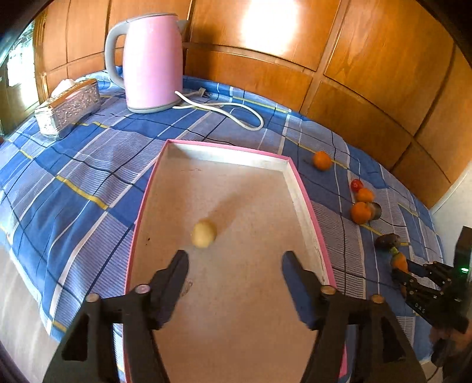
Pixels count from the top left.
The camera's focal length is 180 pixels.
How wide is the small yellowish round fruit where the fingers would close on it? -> approx. 2.3 cm
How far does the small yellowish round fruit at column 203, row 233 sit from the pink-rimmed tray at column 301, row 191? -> approx. 13.9 cm
